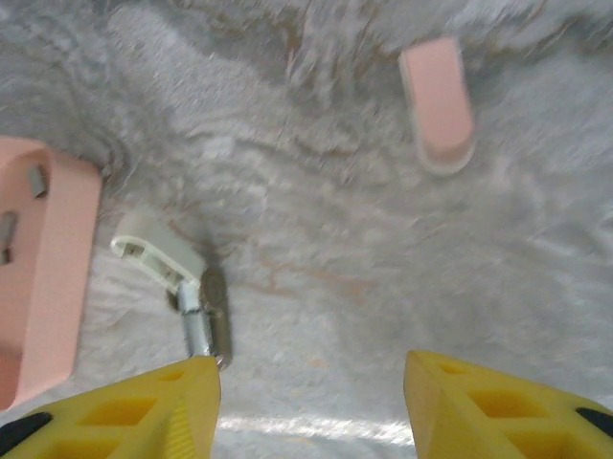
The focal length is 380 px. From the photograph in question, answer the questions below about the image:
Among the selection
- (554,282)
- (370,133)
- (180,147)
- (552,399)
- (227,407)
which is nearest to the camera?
(552,399)

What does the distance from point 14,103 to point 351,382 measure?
0.356m

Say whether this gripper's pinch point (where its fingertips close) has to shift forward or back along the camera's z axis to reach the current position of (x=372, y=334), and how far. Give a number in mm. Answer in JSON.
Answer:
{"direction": "forward", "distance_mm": 115}

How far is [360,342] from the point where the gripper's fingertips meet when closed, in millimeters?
124

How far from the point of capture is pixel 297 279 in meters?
0.225

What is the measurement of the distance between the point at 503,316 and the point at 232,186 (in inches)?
6.83

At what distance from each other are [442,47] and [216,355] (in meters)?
0.209

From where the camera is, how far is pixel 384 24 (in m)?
0.216

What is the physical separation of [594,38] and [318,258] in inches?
7.00

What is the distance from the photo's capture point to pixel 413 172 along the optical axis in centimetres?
20.6

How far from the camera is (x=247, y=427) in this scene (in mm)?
230

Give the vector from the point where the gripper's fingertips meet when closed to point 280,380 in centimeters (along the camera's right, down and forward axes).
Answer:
(-1.8, 5.5, 13.2)

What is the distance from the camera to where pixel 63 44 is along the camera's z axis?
303 millimetres

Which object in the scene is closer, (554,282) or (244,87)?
(554,282)

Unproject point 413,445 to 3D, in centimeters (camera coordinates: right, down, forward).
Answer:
(5.6, 11.5, 19.8)

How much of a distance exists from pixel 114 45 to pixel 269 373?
0.268 metres

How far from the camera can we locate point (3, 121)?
323mm

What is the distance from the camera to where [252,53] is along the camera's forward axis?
0.244m

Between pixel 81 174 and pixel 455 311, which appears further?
pixel 81 174

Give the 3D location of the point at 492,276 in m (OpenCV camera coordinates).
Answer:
(0.094, 0.024, 0.190)

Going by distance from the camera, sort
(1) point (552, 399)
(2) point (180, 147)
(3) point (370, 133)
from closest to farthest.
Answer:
1. (1) point (552, 399)
2. (3) point (370, 133)
3. (2) point (180, 147)

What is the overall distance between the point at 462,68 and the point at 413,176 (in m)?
0.063

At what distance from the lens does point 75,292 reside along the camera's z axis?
268mm

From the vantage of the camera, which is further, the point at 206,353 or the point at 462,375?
the point at 206,353

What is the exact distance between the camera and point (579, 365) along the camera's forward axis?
175mm

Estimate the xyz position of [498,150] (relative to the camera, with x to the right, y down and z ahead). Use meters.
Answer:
(0.099, -0.041, 0.192)

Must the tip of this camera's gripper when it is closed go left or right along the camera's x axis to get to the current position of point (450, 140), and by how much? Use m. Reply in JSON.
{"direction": "right", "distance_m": 0.061}
